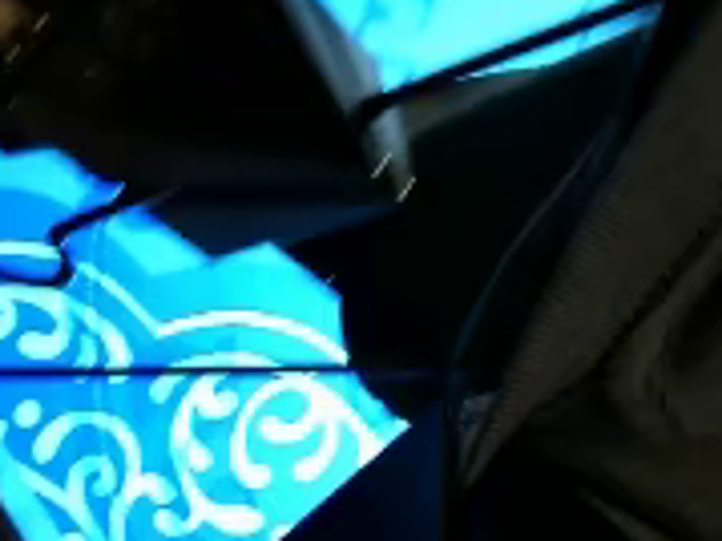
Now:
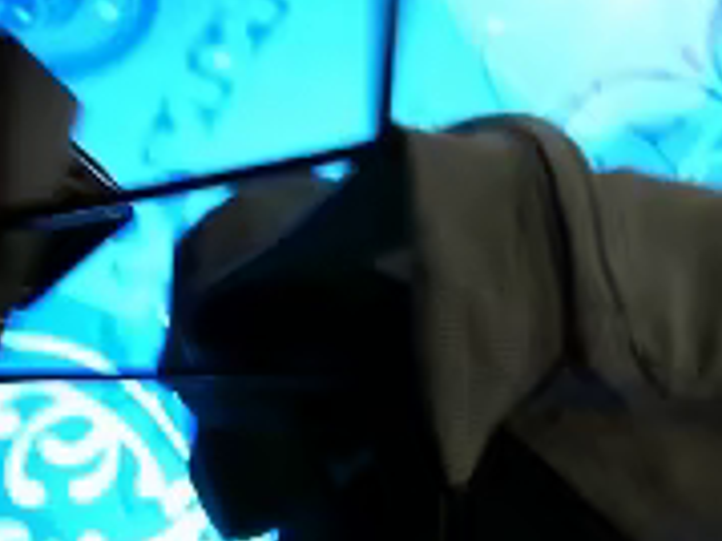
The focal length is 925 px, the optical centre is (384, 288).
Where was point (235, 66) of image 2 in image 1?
out of view
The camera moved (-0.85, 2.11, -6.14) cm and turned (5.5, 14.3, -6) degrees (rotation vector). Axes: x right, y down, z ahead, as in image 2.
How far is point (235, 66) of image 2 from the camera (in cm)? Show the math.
Same point in image 1: out of view, so can't triangulate
Depth ≈ 50.5 cm
